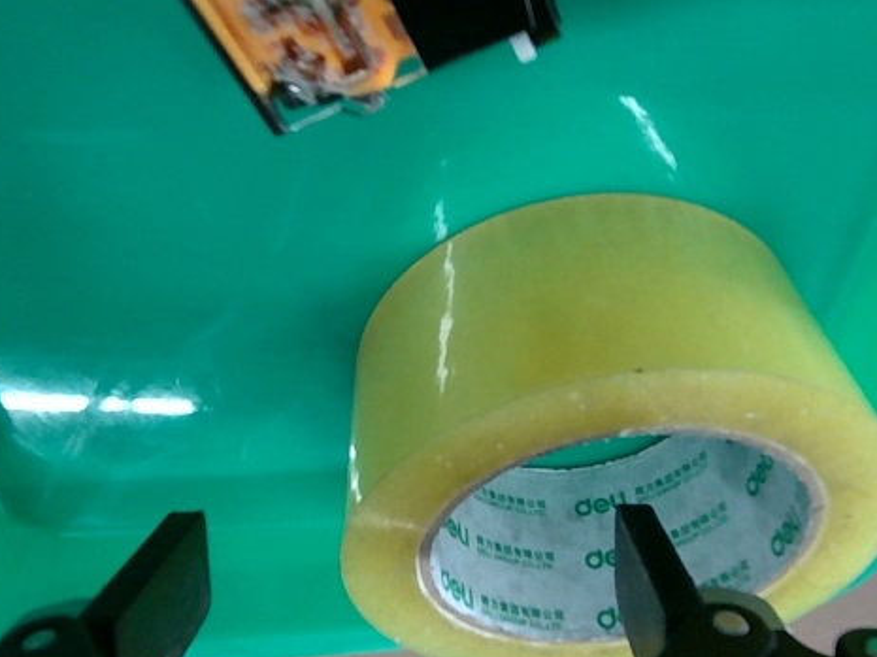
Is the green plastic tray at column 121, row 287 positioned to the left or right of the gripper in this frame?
Left
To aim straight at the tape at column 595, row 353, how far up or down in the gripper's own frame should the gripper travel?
48 mm up
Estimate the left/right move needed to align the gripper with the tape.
33 mm to the right
